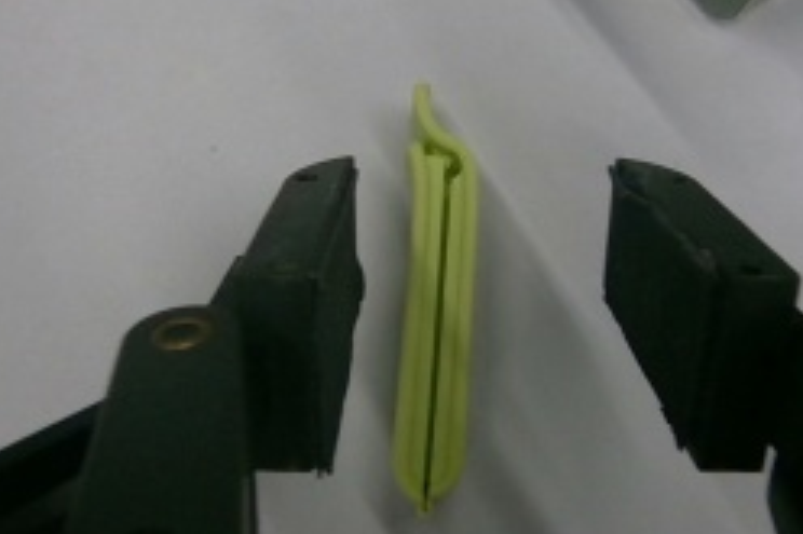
Operator: What's the depth to the slim yellow-green plastic strip at (438, 322)?
Robot: 11.4 centimetres
Operator: Tell me the width of the slim yellow-green plastic strip at (438, 322) in the real world.
Robot: 1.1 centimetres
Operator: Before I go further, how long is the slim yellow-green plastic strip at (438, 322)?
Robot: 6.1 centimetres
